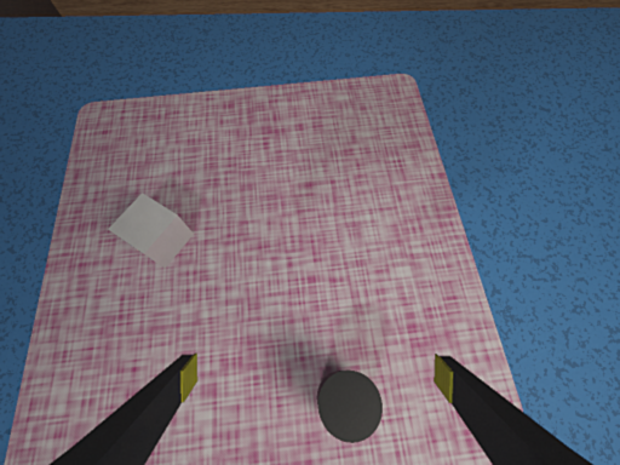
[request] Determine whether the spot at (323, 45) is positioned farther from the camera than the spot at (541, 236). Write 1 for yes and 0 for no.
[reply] 1
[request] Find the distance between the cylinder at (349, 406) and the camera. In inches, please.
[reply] 8.2 in, roughly.
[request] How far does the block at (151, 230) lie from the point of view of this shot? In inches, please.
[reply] Approximately 11.3 in.
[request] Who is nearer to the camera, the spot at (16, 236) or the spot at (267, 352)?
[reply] The spot at (267, 352) sits closer.
